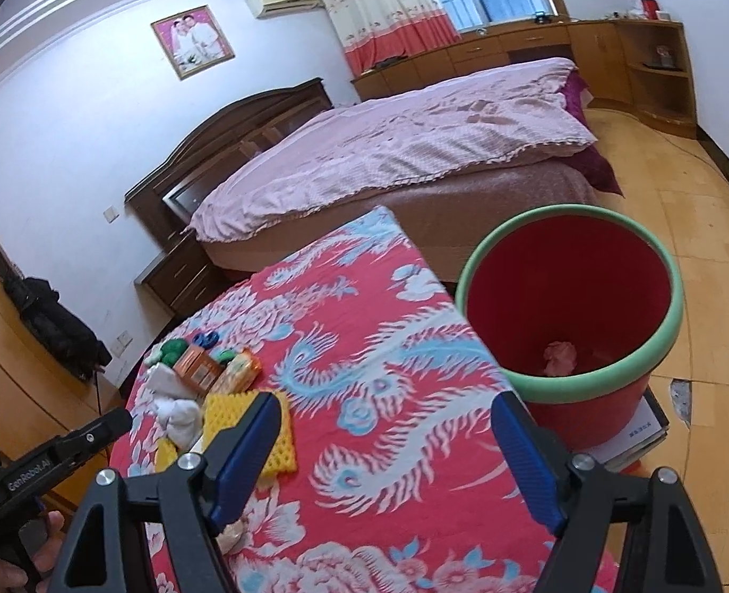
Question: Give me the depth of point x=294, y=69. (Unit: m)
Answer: 2.491 m.

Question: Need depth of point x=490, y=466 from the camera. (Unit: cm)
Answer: 16.4 cm.

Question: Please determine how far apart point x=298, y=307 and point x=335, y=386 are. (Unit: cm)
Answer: 15.3 cm.

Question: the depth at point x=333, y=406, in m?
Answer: 0.260 m.

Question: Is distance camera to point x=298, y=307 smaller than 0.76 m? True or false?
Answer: True.

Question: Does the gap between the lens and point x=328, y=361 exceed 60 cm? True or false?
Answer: False.

